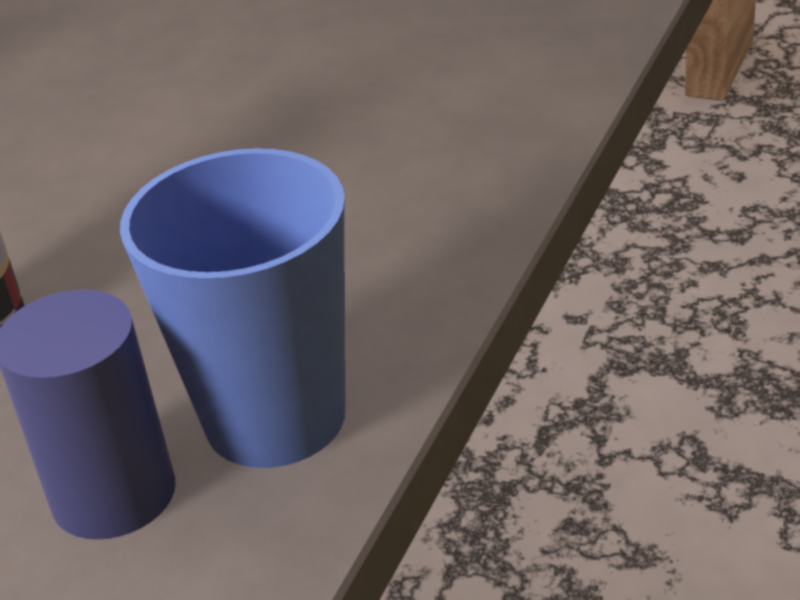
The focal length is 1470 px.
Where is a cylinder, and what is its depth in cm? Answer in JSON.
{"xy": [87, 412], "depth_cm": 47.0}
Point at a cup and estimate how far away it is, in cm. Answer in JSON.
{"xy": [255, 318], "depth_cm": 47.2}
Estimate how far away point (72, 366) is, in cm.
46.3
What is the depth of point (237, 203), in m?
0.52
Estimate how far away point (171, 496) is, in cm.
51.7
